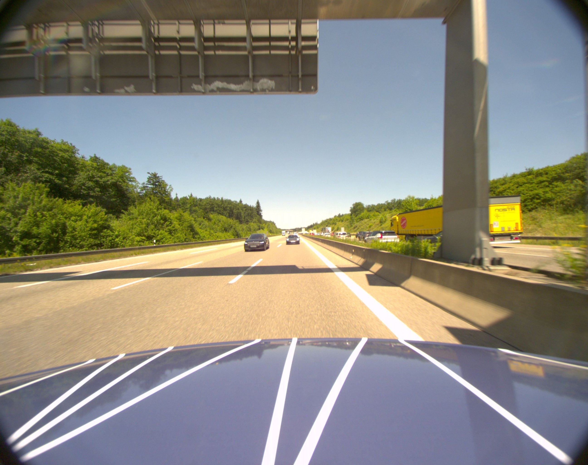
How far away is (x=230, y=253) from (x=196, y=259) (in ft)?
13.9

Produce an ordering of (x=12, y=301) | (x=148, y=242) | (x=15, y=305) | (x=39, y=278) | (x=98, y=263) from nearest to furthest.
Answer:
(x=15, y=305)
(x=12, y=301)
(x=39, y=278)
(x=98, y=263)
(x=148, y=242)

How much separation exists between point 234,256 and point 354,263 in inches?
380

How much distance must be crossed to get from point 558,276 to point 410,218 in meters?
20.3

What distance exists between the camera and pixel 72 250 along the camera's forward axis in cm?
1683

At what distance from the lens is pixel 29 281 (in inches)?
347

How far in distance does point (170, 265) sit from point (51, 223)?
481 inches

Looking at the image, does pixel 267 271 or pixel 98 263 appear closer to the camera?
pixel 267 271

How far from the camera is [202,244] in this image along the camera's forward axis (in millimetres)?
30166

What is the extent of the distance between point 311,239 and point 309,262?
25.8 meters

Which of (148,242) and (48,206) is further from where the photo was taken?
(148,242)

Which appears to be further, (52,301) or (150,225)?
(150,225)

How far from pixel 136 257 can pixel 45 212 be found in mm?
6939

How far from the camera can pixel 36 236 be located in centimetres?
1479

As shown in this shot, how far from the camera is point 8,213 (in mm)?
14334

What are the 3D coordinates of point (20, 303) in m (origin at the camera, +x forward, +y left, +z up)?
(5.64, 7.50, -1.88)

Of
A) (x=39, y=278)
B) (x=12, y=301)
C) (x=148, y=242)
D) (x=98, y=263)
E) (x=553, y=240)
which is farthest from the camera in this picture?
(x=148, y=242)

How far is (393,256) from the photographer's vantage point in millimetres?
7211

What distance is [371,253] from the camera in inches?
313

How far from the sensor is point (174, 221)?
3222cm

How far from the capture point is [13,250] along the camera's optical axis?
1465 centimetres

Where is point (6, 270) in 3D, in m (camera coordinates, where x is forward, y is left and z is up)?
(10.45, 14.63, -1.79)

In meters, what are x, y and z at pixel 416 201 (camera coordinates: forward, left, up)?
(58.87, -34.63, 9.49)
